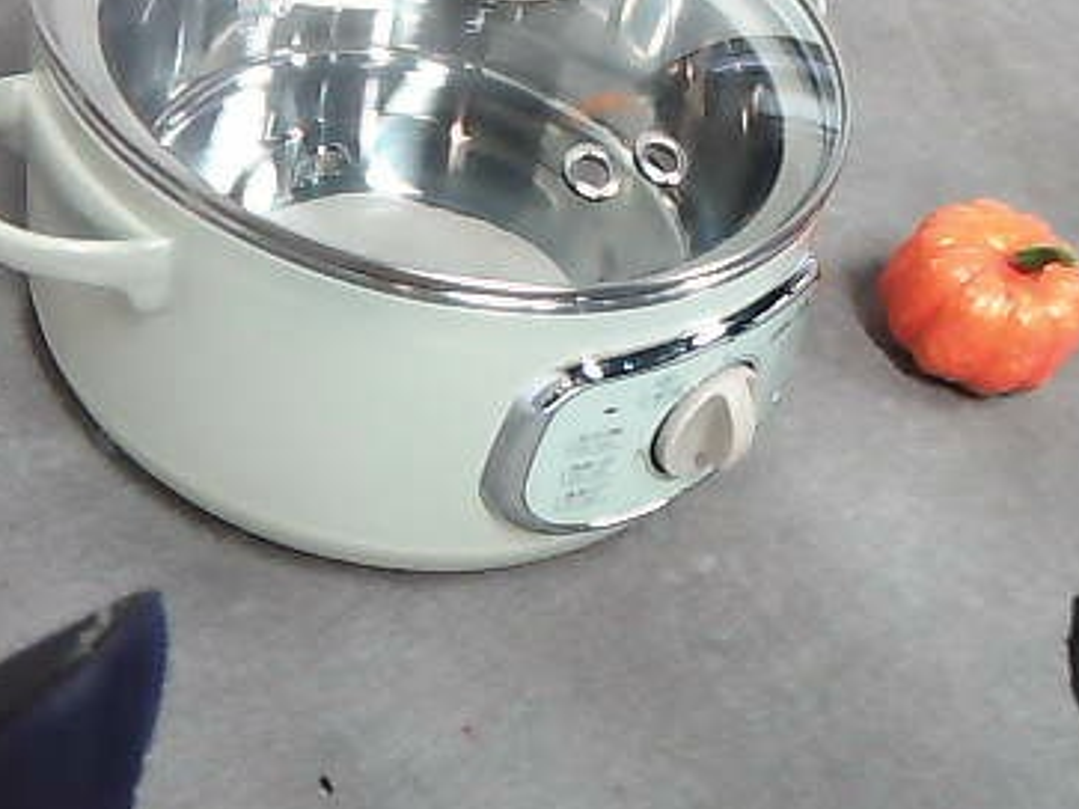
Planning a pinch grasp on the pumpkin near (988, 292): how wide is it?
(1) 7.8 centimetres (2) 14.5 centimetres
(1)

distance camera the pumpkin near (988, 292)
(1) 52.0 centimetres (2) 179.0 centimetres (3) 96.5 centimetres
(1)

